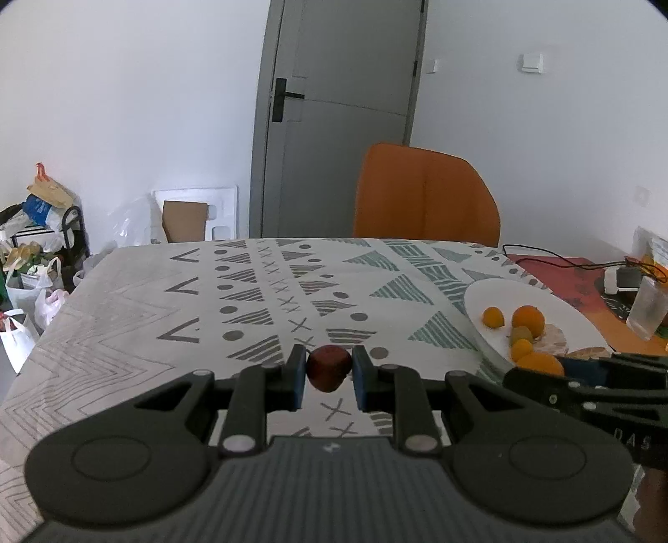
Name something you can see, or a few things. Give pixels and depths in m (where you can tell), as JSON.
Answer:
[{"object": "door", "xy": [338, 121], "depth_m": 1.517}, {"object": "tabletop", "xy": [175, 317], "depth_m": 0.283}, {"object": "dark red fruit", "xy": [329, 373], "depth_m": 0.134}, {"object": "glass", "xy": [647, 312]}, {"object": "chair", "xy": [424, 197], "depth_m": 0.818}]

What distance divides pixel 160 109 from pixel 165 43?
0.37 meters

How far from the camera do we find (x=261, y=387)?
0.09m

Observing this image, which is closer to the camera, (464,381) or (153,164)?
(464,381)

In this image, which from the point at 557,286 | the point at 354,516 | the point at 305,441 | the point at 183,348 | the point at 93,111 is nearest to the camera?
the point at 354,516

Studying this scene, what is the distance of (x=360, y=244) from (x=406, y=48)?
1585 millimetres

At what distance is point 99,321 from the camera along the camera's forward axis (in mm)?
254

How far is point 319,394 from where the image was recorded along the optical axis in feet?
0.76

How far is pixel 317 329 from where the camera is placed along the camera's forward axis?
29.3 centimetres

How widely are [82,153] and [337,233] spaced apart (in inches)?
62.11

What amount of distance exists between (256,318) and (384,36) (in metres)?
1.76

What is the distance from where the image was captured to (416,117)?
62.05 inches

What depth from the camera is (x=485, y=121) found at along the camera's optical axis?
109.6cm

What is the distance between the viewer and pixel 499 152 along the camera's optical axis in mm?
1061

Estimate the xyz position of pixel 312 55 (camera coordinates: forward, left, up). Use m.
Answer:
(1.296, 0.098, 1.147)

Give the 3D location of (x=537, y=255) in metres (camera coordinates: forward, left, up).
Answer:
(0.656, -0.519, 0.060)

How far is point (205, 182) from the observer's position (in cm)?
147.8

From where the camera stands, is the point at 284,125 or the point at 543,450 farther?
the point at 284,125
